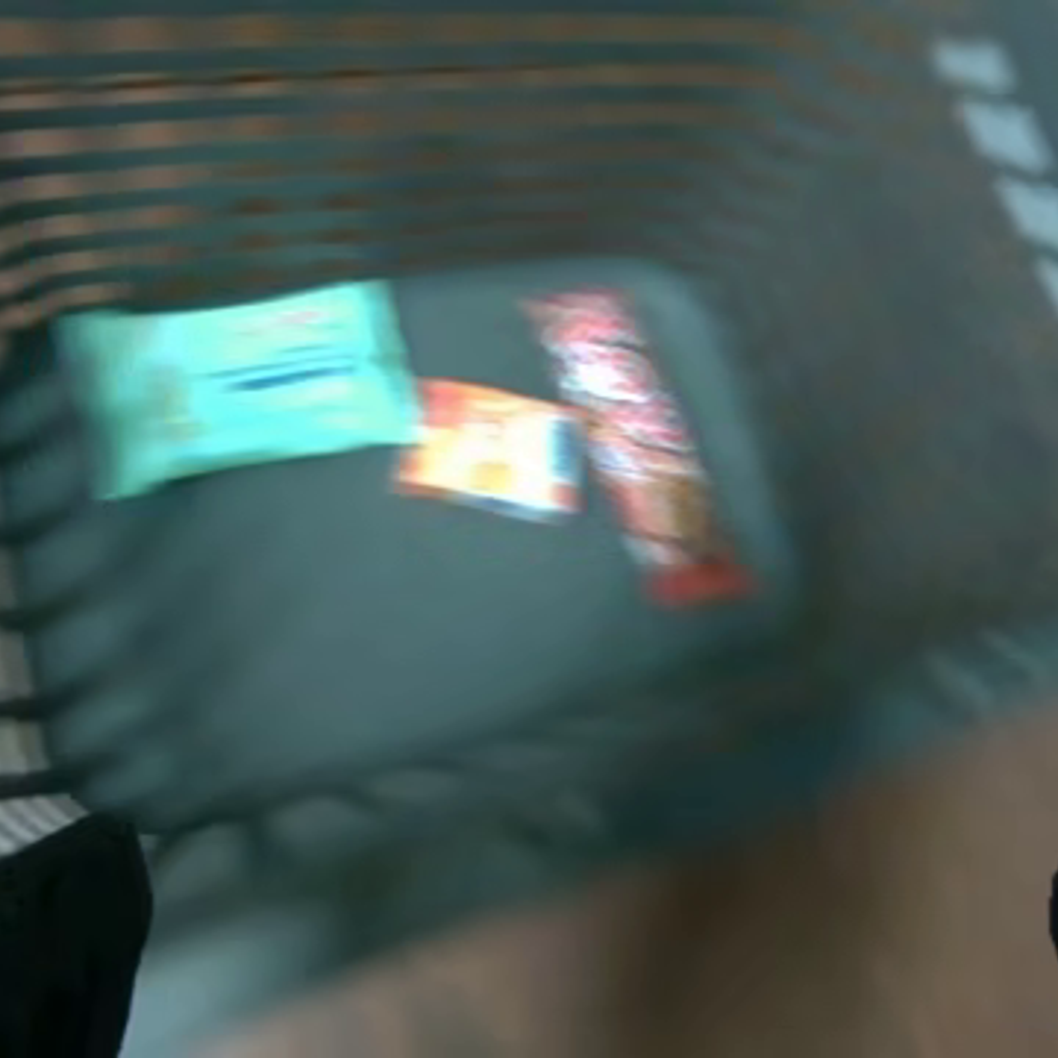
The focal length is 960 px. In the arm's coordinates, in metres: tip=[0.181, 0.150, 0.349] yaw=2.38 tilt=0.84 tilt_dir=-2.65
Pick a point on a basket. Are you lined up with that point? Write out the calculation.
Basket: pixel (324, 662)
Spot straight below the gripper: (420, 859)
Error right in the image ≈ -0.006 m
Error up in the image ≈ 0.079 m
Image right, in the arm's axes = (cos(yaw), sin(yaw)) = (cos(2.38), sin(2.38)) = (-0.724, 0.690)
Image up, in the arm's axes = (-sin(yaw), cos(yaw)) = (-0.690, -0.724)
Move = error right × image right + error up × image up = -0.006 × (-0.724, 0.690) + 0.079 × (-0.690, -0.724) = (-0.050, -0.061) m
Target = tip + move = (0.181, 0.150) + (-0.050, -0.061) = (0.131, 0.089) m
Length of the move = √((-0.050)² + (-0.061)²) = 0.079 m
Lined up (within 0.02 m)? 0.079 ≥ 0.02, so no
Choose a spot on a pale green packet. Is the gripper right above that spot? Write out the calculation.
Pale green packet: pixel (271, 380)
Spot straight below the gripper: (420, 859)
Error right in the image ≈ -0.043 m
Error up in the image ≈ 0.201 m
Image right, in the arm's axes = (cos(yaw), sin(yaw)) = (cos(2.38), sin(2.38)) = (-0.724, 0.690)
Image up, in the arm's axes = (-sin(yaw), cos(yaw)) = (-0.690, -0.724)
Move = error right × image right + error up × image up = -0.043 × (-0.724, 0.690) + 0.201 × (-0.690, -0.724) = (-0.108, -0.175) m
Target = tip + move = (0.181, 0.150) + (-0.108, -0.175) = (0.073, -0.025) m
Length of the move = √((-0.108)² + (-0.175)²) = 0.206 m
Lined up (within 0.02 m)? 0.206 ≥ 0.02, so no
